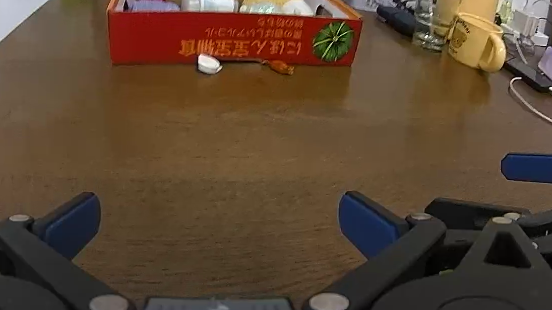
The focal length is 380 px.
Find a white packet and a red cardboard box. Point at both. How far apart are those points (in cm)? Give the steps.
White packet: at (208, 0), depth ≈ 59.0 cm
Red cardboard box: at (234, 45), depth ≈ 46.4 cm
Gap across the image ≈ 10.0 cm
Depth gap = 59.0 - 46.4 = 12.6 cm
Straight-line distance = √(gap across the image² + depth gap²) = √(10.0² + 12.6²) = 16.1 cm
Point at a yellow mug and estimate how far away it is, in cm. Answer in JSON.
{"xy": [476, 43], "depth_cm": 53.9}
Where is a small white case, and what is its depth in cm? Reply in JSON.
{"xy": [209, 64], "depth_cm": 45.0}
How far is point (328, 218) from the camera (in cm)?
26.3
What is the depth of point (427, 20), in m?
0.602
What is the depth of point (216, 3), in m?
0.589
